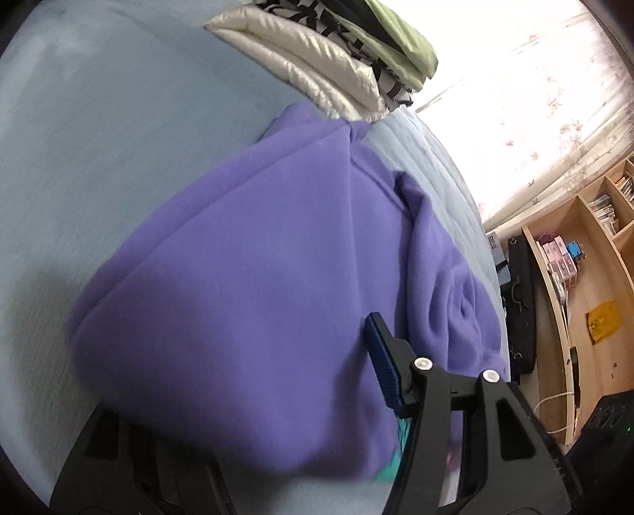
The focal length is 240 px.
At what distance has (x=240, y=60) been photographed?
0.24 m

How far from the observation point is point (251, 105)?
0.22 metres

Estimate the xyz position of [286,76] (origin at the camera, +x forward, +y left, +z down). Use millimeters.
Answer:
(278, 42, -251)

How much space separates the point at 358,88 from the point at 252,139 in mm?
197

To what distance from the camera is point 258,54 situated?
257 mm

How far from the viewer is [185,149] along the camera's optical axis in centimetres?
14.9

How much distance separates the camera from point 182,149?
147mm

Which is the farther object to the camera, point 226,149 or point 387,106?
point 387,106

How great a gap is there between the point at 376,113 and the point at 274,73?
6.49 inches

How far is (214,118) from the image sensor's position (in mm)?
177

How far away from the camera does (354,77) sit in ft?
0.89

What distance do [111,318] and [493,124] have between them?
193.4 cm

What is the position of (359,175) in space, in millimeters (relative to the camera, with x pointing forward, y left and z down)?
(208, -39, -69)

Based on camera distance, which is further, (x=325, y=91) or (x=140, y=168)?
(x=325, y=91)

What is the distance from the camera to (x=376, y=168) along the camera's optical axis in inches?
9.41

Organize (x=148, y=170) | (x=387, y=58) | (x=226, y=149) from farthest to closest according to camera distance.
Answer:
(x=387, y=58), (x=226, y=149), (x=148, y=170)

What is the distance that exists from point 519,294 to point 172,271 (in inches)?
66.62
